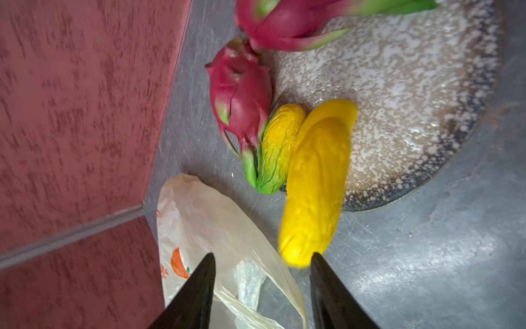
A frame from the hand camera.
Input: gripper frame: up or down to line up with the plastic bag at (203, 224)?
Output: down
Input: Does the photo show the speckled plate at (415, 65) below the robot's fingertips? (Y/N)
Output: N
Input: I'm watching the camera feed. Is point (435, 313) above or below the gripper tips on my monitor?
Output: below
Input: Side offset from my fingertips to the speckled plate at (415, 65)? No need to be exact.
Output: right 140 mm
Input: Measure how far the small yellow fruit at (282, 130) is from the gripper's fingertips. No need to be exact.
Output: around 156 mm
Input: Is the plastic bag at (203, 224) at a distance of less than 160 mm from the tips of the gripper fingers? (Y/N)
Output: N
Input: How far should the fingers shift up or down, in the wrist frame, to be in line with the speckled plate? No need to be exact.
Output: up 86 mm
